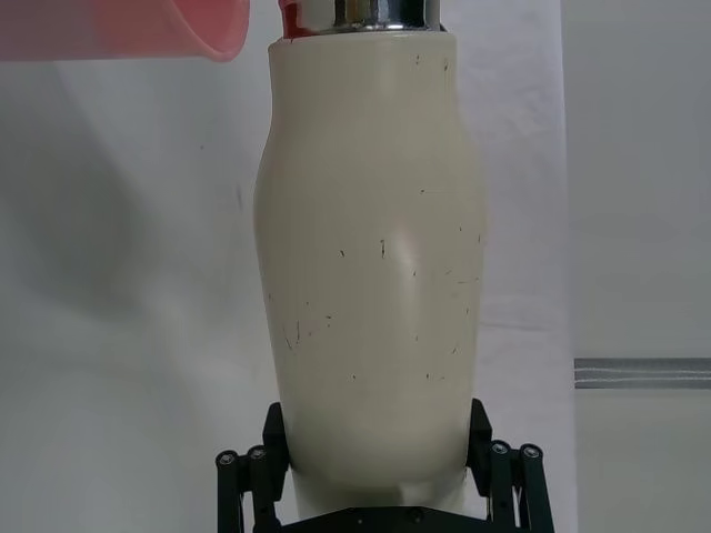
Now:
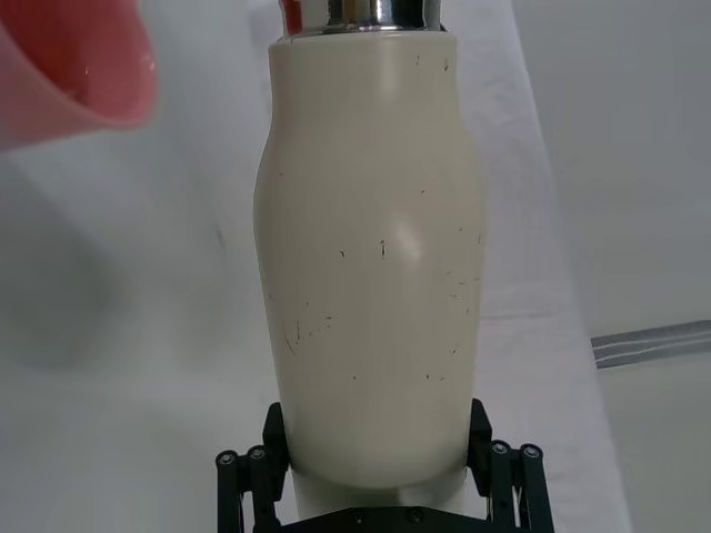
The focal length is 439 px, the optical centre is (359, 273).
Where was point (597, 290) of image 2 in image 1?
[587, 313]
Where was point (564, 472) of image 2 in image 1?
hidden
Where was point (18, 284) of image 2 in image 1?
[54, 210]
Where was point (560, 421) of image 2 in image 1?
[536, 434]
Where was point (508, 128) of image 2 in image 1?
[538, 138]
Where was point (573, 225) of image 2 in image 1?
[577, 247]
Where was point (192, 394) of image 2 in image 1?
[199, 354]
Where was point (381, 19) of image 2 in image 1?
moved
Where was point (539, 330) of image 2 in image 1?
[532, 343]
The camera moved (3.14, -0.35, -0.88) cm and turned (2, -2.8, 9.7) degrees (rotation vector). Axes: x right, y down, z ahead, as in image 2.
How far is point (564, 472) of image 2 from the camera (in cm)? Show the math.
In image 1: hidden, so can't triangulate
Depth by eye ≈ 51.3 cm
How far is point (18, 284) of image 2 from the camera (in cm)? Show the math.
In image 1: (54, 210)
Lens distortion: small
Corrected for the turn = (54, 210) rotated by (-2, 2.8, -9.7) degrees = (81, 276)
Disparity in x = 81 - 18 = 63 px
Pixels from centre = 81 - 359 = -278 px
Depth = (focal length · move right - pixels from centre · move ahead) / disparity = (439 · 3.14 - (-278) · (-0.88)) / 63 = (1378.46 - 244.64) / 63 = 1133.82 / 63 = 18.0 cm
